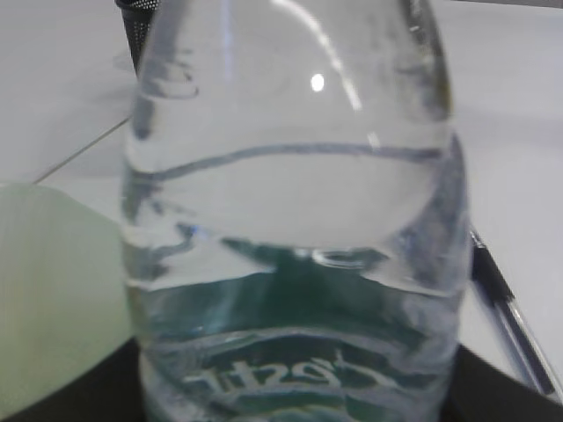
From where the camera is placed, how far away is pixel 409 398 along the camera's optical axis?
8.6 cm

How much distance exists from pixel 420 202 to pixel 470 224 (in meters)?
0.030

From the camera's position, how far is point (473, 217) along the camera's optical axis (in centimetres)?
24.6

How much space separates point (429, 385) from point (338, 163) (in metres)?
0.218

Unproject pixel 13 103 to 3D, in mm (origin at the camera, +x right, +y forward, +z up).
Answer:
(-236, 382, 81)

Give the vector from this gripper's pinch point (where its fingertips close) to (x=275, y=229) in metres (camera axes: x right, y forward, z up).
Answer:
(-0.006, 0.111, 0.014)

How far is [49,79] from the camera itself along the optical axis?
1.393 ft

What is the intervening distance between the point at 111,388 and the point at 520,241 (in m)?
0.222

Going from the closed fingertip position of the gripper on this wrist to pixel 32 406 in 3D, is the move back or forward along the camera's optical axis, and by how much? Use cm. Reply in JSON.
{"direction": "back", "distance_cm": 5.6}

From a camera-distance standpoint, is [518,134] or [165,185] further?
[518,134]

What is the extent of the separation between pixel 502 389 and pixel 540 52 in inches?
19.25

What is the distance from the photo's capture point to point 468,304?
0.197 metres

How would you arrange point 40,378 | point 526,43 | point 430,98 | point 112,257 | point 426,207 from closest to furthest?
point 40,378
point 112,257
point 426,207
point 430,98
point 526,43

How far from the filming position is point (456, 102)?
1.198 ft

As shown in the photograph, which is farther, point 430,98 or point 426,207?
point 430,98

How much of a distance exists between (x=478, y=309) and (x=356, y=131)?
0.532 feet

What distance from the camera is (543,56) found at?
17.54 inches

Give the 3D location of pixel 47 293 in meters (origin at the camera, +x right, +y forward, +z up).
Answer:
(-0.109, 0.201, -0.045)

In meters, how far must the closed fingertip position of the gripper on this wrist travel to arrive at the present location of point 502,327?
0.115

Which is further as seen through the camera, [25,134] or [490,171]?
[25,134]

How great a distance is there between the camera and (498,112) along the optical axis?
35.0 centimetres

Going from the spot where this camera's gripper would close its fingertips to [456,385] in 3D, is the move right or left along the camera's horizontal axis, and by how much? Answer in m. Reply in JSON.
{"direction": "right", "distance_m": 0.026}

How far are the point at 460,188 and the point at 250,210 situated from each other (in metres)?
0.131

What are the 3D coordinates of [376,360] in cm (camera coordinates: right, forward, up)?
(2.3, 10.9, -4.1)

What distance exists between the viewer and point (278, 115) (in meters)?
0.327

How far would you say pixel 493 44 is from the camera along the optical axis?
48.0 cm

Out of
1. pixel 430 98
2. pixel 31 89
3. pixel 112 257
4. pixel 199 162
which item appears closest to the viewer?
pixel 112 257
